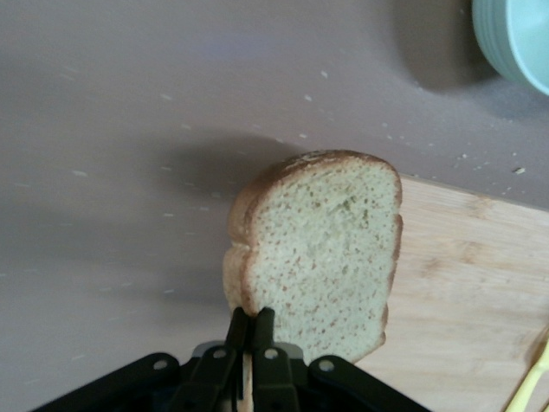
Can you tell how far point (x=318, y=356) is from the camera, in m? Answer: 0.181 m
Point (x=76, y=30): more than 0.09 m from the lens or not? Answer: yes
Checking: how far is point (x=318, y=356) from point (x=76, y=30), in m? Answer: 0.218 m
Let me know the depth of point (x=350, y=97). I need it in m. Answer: 0.215 m
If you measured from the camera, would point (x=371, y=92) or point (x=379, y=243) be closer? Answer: point (x=379, y=243)
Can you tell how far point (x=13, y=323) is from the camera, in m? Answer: 0.235 m
